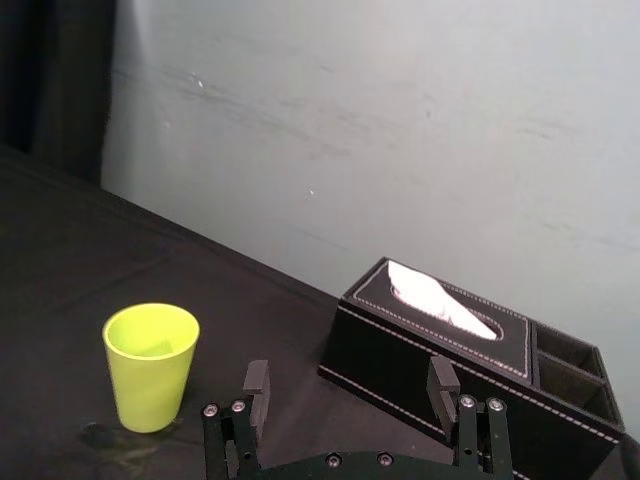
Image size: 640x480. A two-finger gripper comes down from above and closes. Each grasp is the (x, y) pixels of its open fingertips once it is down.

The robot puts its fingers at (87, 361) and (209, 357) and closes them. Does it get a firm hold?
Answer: Yes

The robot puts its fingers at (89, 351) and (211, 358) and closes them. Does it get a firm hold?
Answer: Yes

